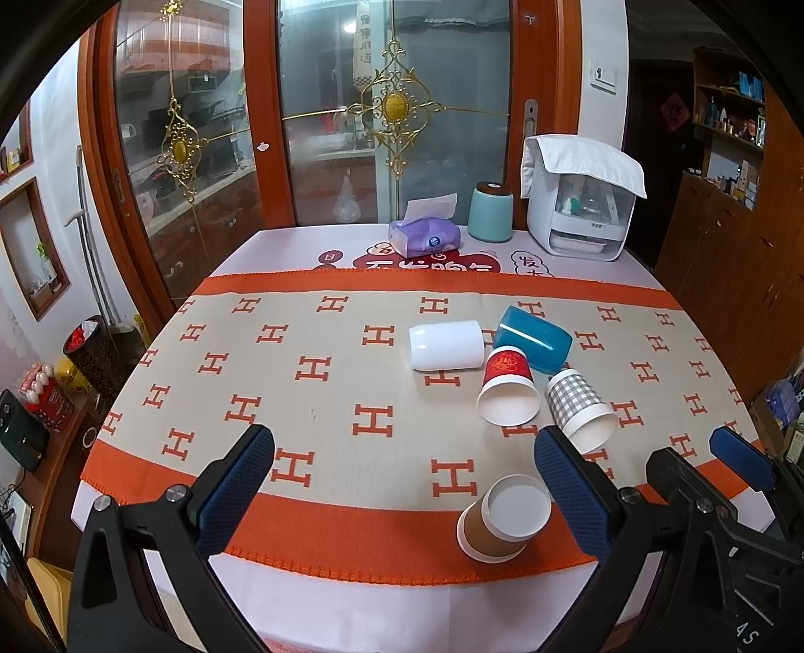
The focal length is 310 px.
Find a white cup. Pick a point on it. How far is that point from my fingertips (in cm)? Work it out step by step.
Where the fingertips would meet: at (399, 421), depth: about 13.1 cm
White cup: at (439, 345), depth: about 37.7 cm
Forward = object depth - fingertip depth = 37.7 - 13.1 = 24.6 cm
Right of the fingertips: about 4.8 cm
Down from the fingertips: about -2.9 cm
Total distance = sqrt(forward^2 + right^2 + down^2) = sqrt(24.6^2 + 4.8^2 + (-2.9)^2) = 25.2 cm
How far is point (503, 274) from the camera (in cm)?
59.7
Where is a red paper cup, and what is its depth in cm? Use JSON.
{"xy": [509, 398], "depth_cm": 32.5}
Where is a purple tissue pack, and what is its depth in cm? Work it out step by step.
Pixel: (422, 236)
Opposite edges: (389, 242), (460, 231)
Span in pixels = sqrt((460 - 389)^2 + (242 - 231)^2) = 72 px
Physical span: about 15.8 cm
Depth = focal length * physical span / span in pixels = 310 * 15.8 / 72 = 68.0 cm
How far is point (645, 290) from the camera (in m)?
0.57
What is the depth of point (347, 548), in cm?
24.1
